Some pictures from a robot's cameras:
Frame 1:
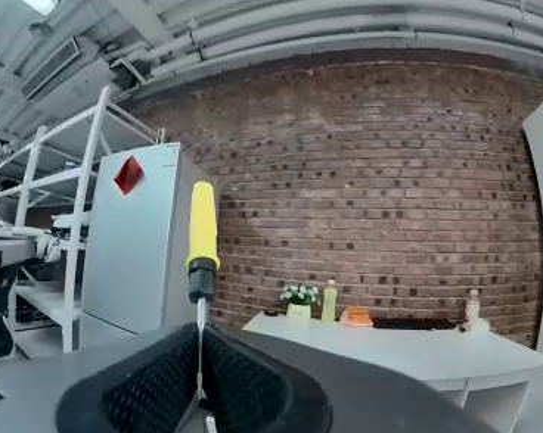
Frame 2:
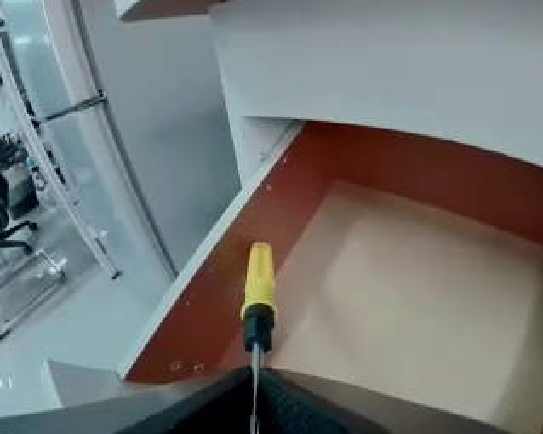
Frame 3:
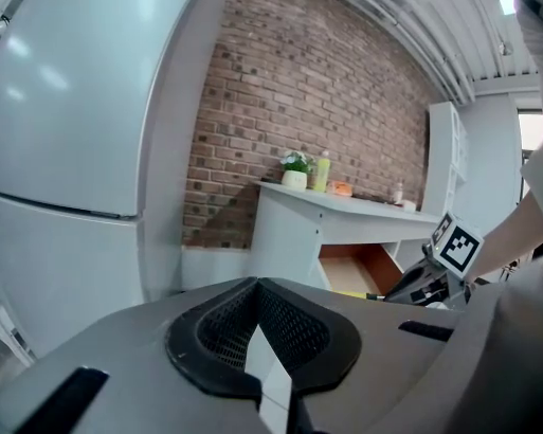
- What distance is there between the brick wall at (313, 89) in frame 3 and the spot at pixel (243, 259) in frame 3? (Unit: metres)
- Roughly 1.07 m.
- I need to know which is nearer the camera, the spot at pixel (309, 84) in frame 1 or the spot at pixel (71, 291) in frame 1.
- The spot at pixel (71, 291) in frame 1 is closer to the camera.
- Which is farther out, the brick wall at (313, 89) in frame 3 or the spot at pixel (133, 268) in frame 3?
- My answer is the brick wall at (313, 89) in frame 3.
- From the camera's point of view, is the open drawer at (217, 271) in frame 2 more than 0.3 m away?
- Nope
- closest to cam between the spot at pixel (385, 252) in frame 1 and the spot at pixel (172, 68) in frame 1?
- the spot at pixel (385, 252) in frame 1
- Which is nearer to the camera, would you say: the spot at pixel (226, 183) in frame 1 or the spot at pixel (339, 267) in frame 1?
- Closer: the spot at pixel (339, 267) in frame 1
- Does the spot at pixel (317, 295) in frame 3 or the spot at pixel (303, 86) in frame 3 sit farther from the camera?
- The more distant is the spot at pixel (303, 86) in frame 3.
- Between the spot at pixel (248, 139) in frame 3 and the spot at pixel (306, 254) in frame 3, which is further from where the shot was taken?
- The spot at pixel (248, 139) in frame 3 is further away.
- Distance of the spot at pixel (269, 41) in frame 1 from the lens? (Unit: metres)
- Roughly 1.36 m.
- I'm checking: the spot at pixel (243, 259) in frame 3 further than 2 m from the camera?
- Nope
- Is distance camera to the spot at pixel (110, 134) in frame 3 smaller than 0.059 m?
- Nope
